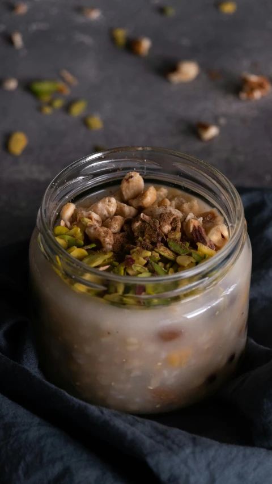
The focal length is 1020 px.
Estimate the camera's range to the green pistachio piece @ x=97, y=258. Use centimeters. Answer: roughly 32.8 cm
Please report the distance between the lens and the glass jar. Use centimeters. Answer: roughly 32.1 cm
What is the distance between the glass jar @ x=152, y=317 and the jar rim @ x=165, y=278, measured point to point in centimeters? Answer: roughly 1.6 cm
